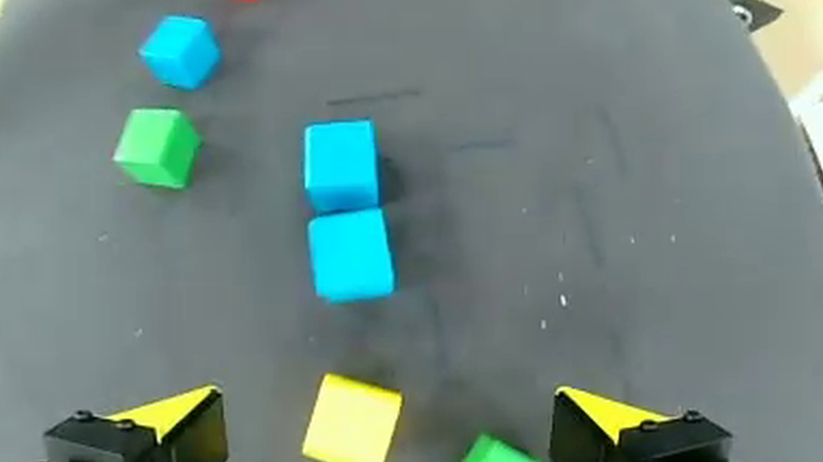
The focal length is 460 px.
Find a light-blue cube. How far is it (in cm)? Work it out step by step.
Position in the image: (351, 252)
Edges: (345, 212), (357, 300)
Size in the image = √((357 − 345)² + (300 − 212)²) = 89 px
Actual size ≈ 3.5 cm
Distance from the camera = focal length × actual size / size in the image = 460 × 3.5 / 89 = 18.1 cm
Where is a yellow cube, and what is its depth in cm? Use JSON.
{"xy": [351, 432], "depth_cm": 15.4}
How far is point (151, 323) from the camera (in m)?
0.20
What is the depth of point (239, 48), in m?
0.24
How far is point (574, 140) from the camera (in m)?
0.23
